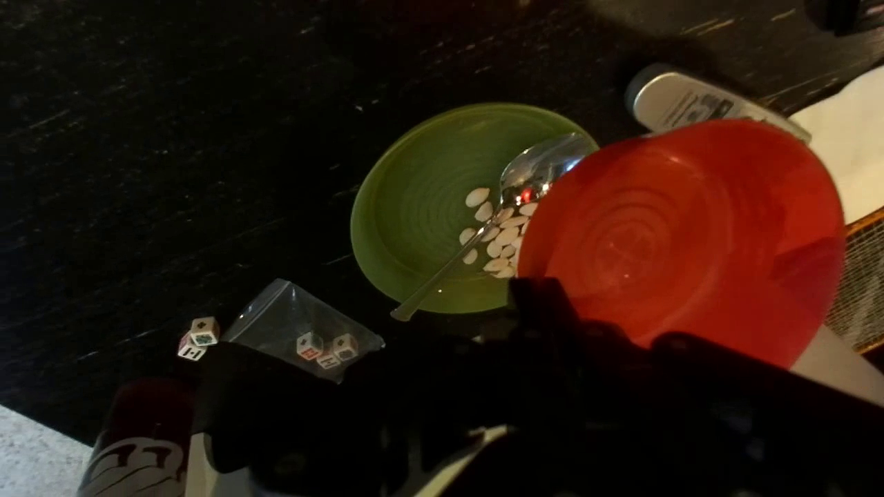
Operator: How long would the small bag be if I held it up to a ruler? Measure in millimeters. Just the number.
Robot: 115
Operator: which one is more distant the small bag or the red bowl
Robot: small bag
